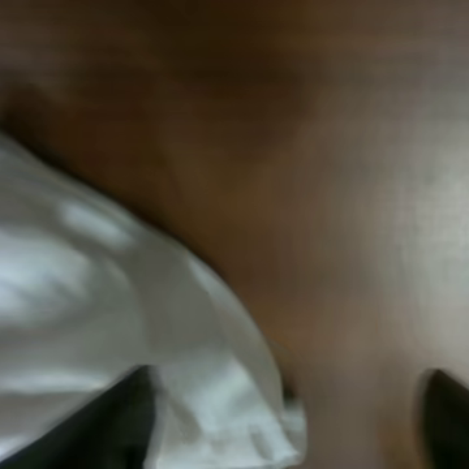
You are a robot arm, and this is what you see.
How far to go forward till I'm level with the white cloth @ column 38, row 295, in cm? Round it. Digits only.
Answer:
4
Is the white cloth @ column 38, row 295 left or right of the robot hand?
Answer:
left
